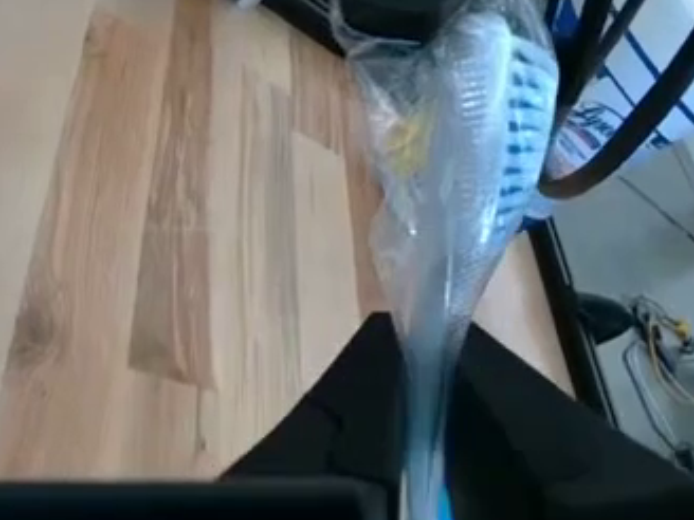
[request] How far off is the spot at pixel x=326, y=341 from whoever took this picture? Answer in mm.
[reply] ~353 mm
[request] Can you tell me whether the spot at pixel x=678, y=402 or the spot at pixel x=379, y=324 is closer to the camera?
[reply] The spot at pixel x=379, y=324
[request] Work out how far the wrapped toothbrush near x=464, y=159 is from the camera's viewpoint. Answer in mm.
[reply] ~87 mm
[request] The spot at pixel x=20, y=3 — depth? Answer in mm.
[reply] ~311 mm
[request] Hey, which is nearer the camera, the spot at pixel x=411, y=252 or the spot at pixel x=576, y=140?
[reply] The spot at pixel x=411, y=252
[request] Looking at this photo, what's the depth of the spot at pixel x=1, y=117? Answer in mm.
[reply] ~276 mm
